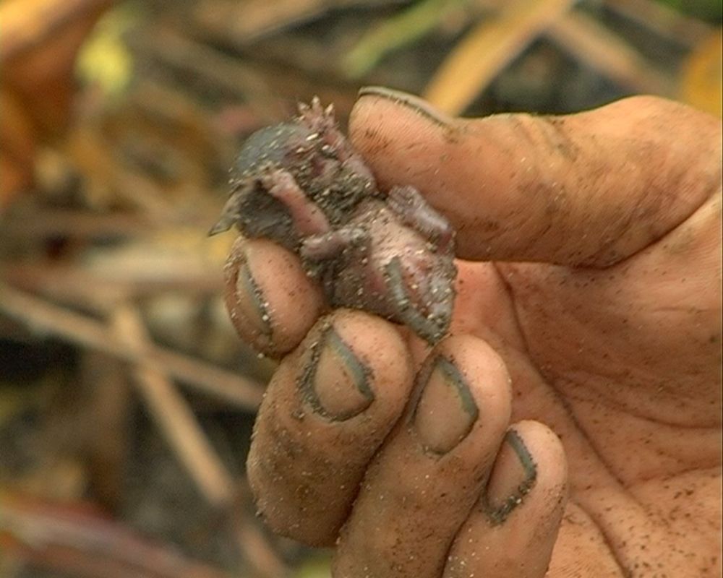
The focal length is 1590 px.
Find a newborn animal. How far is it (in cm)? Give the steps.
Position in the image: (345, 222)
Endpoints: (247, 141), (451, 311)
Size in the image = √((451 − 247)² + (311 − 141)²) = 266 px
Real size ≈ 3.5 cm
Distance from the camera = focal length × real size / size in the image = 1590 × 3.5 / 266 = 20.9 cm
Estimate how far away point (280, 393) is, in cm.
21.0
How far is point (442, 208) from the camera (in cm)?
21.4
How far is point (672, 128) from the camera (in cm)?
24.0
